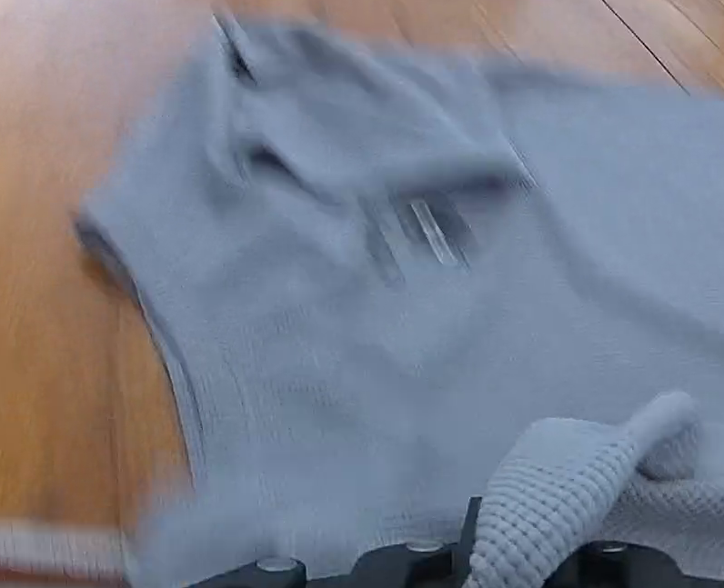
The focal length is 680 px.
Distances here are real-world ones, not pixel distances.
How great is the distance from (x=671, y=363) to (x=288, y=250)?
186mm

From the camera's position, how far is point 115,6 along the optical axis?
0.444 meters

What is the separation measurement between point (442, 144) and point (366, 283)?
0.368 ft

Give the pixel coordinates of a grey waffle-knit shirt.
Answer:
[646, 269]

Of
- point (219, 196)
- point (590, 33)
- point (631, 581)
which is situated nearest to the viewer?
point (631, 581)

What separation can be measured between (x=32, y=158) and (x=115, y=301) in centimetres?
11.7

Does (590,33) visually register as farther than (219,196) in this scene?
Yes

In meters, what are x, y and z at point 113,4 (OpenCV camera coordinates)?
(-0.191, -0.216, 0.446)

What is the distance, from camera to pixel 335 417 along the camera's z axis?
254 mm

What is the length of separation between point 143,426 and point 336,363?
81 millimetres

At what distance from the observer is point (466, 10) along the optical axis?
1.691 ft

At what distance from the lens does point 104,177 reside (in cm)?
33.1

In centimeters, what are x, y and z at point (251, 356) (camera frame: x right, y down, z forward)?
(-4.5, 2.4, 26.9)

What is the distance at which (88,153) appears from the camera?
1.119 ft

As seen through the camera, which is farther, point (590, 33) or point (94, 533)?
point (590, 33)

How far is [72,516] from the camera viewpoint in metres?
0.223

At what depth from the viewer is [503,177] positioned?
1.186 ft

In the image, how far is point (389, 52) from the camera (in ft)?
1.392
